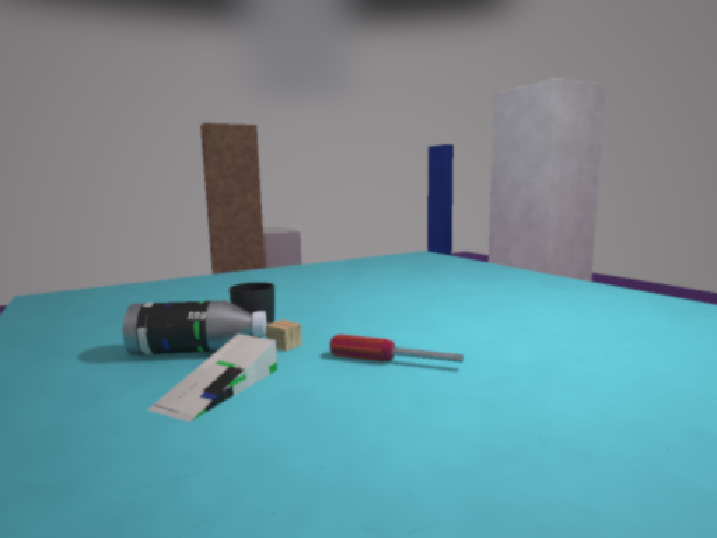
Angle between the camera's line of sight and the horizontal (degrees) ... 10
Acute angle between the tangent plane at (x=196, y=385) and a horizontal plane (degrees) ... 15
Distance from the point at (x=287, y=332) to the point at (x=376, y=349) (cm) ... 12
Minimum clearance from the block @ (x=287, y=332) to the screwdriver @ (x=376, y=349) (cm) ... 5
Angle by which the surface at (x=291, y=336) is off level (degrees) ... 90
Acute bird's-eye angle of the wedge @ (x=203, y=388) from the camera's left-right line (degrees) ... 63
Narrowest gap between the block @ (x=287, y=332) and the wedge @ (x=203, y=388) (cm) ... 5
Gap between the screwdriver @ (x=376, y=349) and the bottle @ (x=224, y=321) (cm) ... 9
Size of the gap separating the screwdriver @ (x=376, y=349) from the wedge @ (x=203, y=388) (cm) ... 7
